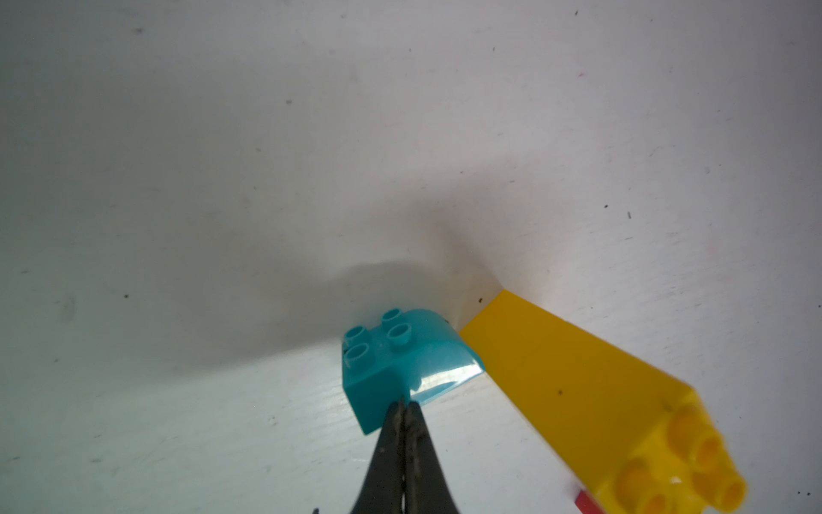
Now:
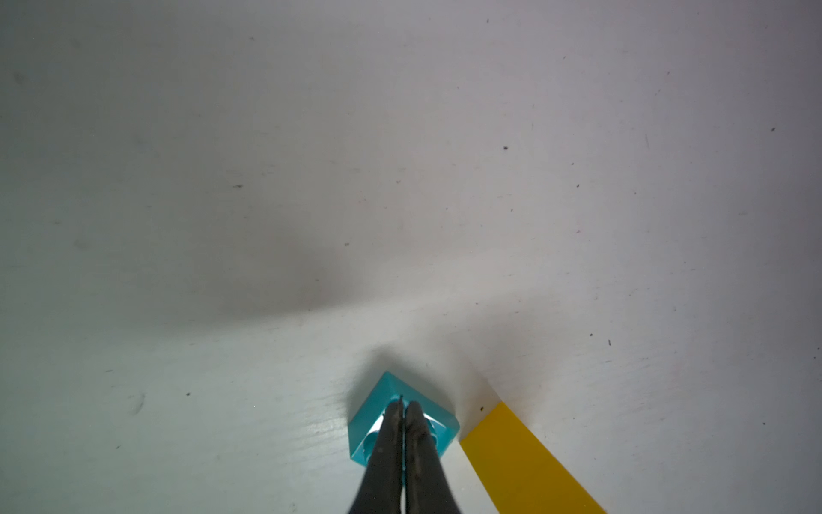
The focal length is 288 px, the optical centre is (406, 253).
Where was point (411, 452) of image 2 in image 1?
on the gripper
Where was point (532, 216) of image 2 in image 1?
[520, 56]
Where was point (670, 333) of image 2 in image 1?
[703, 201]
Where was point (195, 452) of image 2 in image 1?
[151, 361]
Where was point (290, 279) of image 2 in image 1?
[228, 151]
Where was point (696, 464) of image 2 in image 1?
[740, 356]
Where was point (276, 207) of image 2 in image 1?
[195, 59]
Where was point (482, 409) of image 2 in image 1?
[481, 300]
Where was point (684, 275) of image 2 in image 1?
[718, 127]
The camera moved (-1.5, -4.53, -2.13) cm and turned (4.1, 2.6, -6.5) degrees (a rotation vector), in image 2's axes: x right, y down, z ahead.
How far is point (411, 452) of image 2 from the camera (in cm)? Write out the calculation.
In image 1: it moves with the camera, so can't triangulate
Depth ≈ 7.2 cm
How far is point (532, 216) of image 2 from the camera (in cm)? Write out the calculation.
In image 1: (520, 56)
Lens distortion: small, but non-square pixels can throw off triangulation
Depth ≈ 15.1 cm
